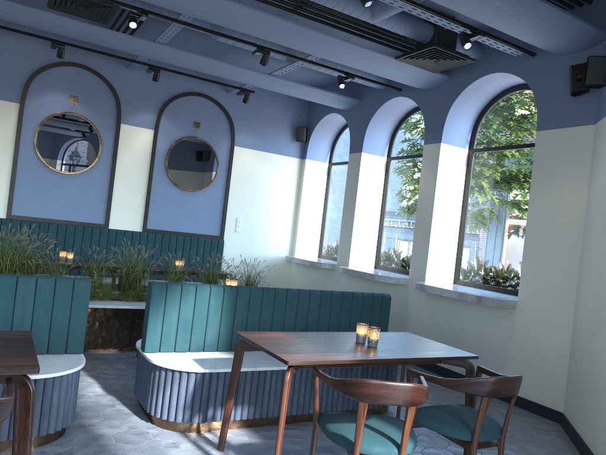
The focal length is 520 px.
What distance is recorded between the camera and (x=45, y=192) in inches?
282

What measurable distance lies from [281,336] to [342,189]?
5.78m

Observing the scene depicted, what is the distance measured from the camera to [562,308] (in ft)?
15.6

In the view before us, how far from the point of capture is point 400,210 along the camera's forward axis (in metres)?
7.56

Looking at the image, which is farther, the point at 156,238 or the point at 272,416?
the point at 156,238

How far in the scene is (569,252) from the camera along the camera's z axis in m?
4.76

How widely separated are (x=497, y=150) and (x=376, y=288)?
7.67 feet

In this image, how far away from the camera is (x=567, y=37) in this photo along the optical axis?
4612 millimetres

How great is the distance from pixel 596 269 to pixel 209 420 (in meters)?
3.17

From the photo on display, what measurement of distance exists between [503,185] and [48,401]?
5.07 metres

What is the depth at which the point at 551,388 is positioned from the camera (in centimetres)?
478

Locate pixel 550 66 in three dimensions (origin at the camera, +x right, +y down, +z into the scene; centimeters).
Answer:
(242, -157, 513)

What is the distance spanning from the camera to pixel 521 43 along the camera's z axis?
17.9 feet

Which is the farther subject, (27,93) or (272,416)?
(27,93)

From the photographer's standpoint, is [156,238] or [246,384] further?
[156,238]

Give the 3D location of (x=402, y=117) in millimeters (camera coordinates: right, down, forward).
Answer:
(1452, -1617, 7687)

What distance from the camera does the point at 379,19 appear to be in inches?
203

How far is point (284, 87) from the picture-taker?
24.1 feet

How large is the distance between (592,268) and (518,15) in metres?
2.15

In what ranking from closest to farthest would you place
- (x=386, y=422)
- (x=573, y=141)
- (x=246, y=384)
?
(x=386, y=422) < (x=246, y=384) < (x=573, y=141)

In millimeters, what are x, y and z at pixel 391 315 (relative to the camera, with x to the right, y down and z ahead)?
(1138, 1131, 6753)

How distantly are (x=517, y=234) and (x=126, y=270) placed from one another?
4.40 m

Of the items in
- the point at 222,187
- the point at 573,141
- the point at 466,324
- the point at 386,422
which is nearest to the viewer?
the point at 386,422
